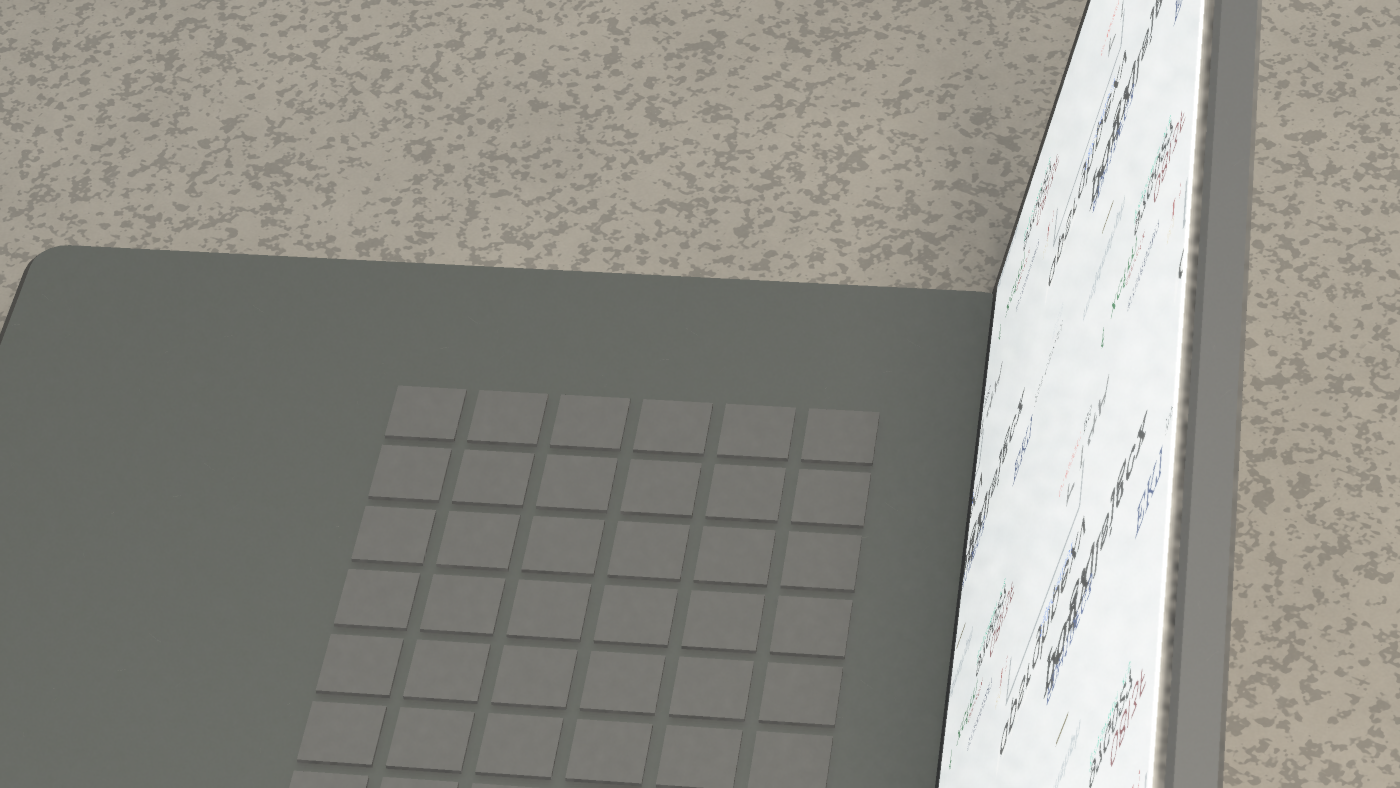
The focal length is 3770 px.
- Range to the surface at 2,542? Answer in a sentence.
- I'd estimate 84 centimetres.
- What's the z-distance of the surface at 179,339 from the camera? Tell me briefly.
- Roughly 88 centimetres from the viewpoint.
- Camera distance of the surface at 293,539? Tell me briefly.
- 83 centimetres, roughly.
